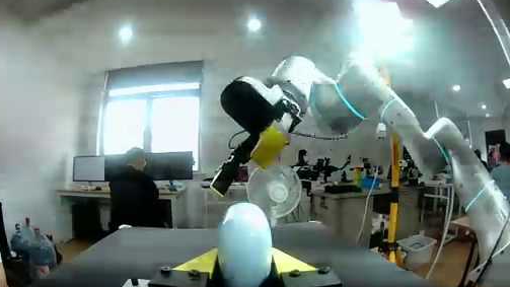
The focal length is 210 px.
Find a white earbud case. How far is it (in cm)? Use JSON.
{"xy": [244, 231], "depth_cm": 10.1}
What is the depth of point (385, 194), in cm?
152.5
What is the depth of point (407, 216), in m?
1.509
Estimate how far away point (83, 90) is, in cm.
238.4
